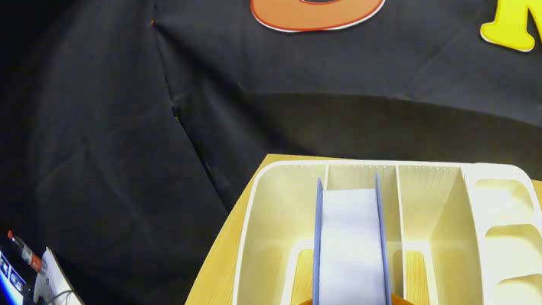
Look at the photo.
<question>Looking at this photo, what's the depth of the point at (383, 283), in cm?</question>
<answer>9.5 cm</answer>
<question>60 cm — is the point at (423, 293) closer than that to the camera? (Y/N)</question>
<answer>Y</answer>
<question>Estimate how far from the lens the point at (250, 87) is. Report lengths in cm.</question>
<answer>54.6 cm</answer>
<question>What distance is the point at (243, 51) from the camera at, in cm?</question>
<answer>49.8 cm</answer>
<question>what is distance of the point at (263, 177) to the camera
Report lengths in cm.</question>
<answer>28.2 cm</answer>
